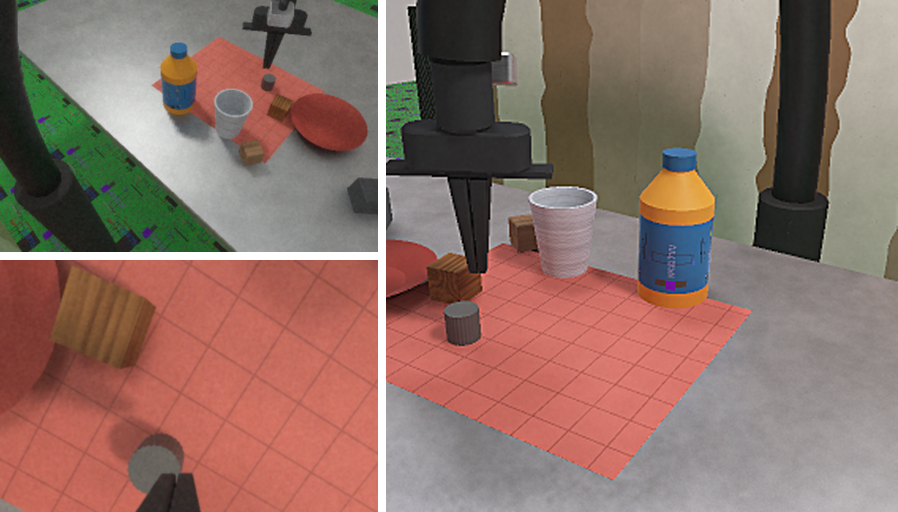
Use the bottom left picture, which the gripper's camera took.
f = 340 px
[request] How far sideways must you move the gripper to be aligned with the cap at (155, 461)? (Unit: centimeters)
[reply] 1.4 centimeters left.
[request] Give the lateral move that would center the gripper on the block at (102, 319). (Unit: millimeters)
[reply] 34 millimeters left.
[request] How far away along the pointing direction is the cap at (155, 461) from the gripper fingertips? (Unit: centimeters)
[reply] 3.1 centimeters.
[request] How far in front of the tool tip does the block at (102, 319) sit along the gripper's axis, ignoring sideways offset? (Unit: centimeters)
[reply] 2.8 centimeters.
